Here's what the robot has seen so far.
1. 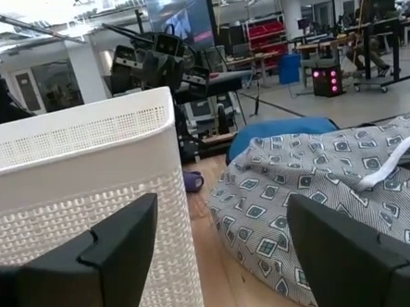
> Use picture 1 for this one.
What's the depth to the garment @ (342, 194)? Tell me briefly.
Its depth is about 29.3 cm.
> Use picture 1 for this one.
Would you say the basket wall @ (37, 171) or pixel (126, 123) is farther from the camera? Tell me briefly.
Pixel (126, 123) is farther.
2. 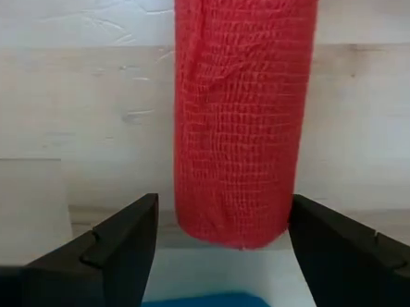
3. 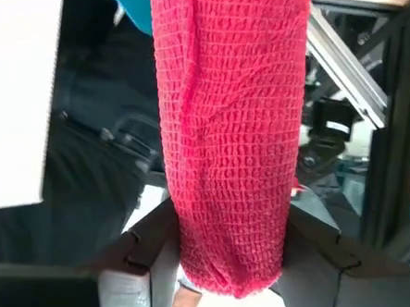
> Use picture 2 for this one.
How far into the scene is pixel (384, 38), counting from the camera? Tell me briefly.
11.0 cm.
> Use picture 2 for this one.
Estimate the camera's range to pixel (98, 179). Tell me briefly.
The depth is 12.6 cm.
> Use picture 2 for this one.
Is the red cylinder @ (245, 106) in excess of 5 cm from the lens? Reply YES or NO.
YES
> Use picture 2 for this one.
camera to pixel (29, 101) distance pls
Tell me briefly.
It's roughly 11.6 cm from the lens.
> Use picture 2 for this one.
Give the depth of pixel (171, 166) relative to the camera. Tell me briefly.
It's 12.5 cm away.
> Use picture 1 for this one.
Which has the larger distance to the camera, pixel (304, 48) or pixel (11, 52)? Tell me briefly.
Pixel (304, 48) sits farther back.
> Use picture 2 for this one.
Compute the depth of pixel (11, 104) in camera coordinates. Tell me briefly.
Pixel (11, 104) sits about 11.6 cm away.
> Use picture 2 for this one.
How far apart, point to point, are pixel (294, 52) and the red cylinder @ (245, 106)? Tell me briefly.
Roughly 1.9 cm.
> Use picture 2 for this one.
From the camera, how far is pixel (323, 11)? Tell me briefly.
I'd estimate 10.7 cm.
